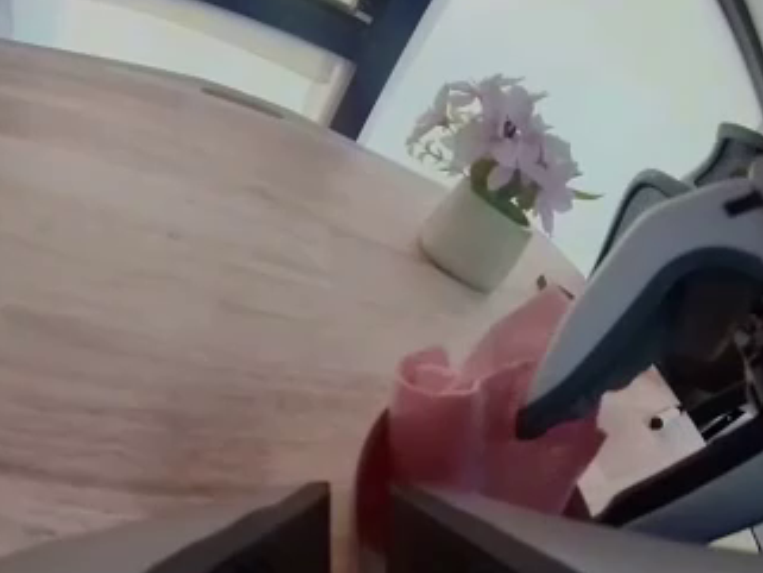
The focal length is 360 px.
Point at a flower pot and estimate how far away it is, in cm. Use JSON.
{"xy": [478, 217], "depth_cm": 32.3}
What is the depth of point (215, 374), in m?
0.159
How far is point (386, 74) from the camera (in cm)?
69.5
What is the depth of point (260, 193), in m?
0.296
